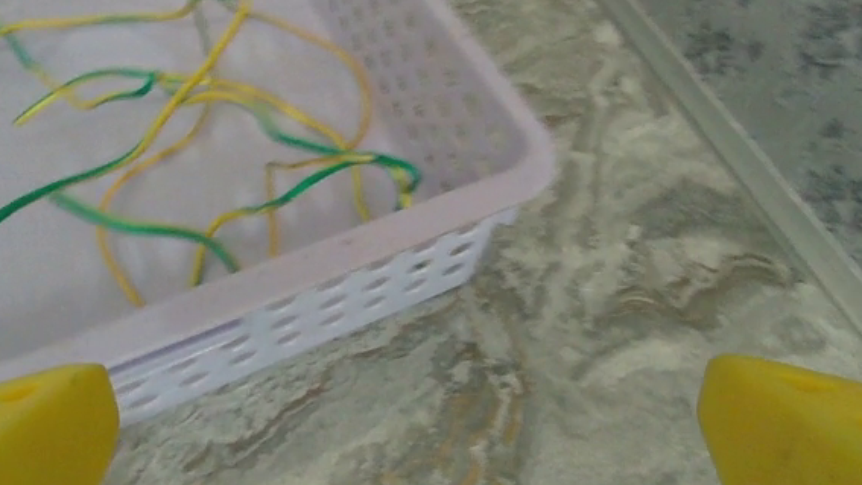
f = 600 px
The lilac basket at x=415, y=90 sits 15cm from the gripper's fingertips.
